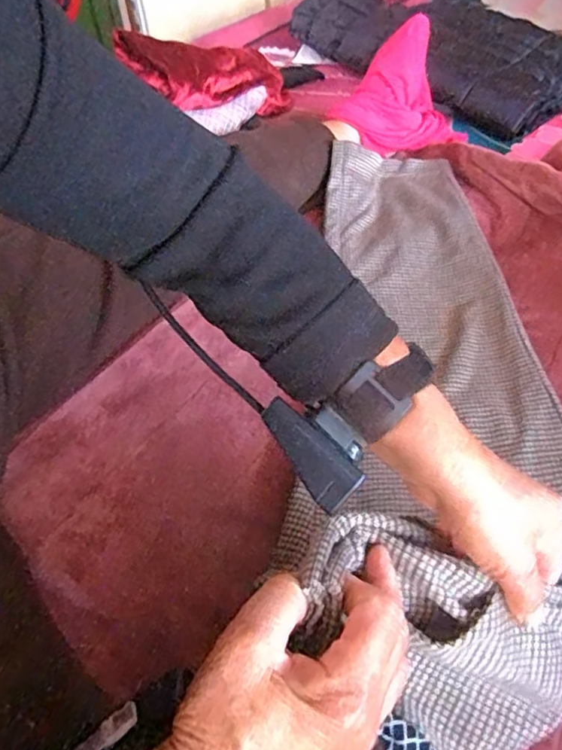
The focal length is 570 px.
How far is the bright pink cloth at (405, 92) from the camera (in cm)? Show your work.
Endpoints: (418, 12), (459, 142)
True size ≈ 21.0 cm
Apparent size = √((459 - 418)² + (142 - 12)²) = 136 px
Depth = focal length · true size / apparent size = 570 · 21.0 / 136 = 88.0 cm
